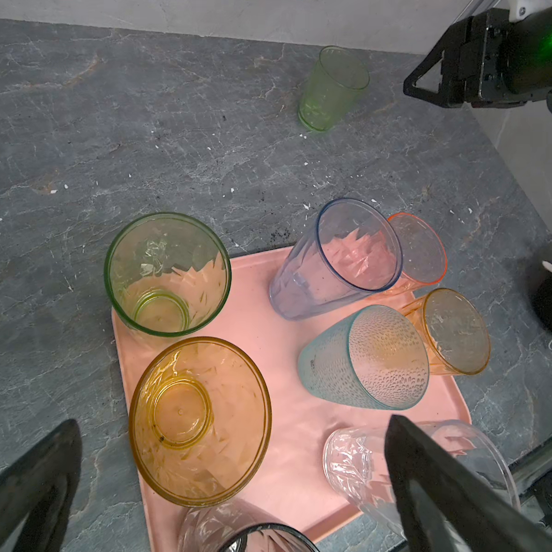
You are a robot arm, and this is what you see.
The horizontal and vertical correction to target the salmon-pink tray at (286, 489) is 5.2 cm right and 23.6 cm down.
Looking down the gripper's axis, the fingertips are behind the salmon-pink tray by 11.5 cm.
